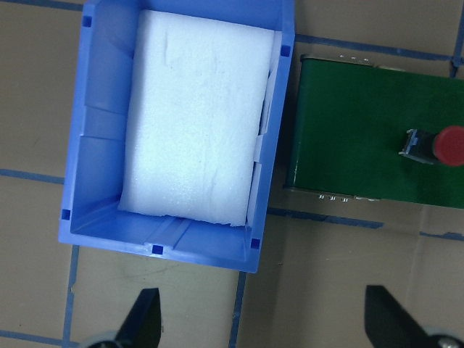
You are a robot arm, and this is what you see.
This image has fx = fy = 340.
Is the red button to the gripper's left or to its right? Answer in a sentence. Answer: That's right.
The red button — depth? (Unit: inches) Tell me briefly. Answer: 13 in.
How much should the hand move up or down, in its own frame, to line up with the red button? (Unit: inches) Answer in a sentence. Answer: Shift 3 in up to line up.
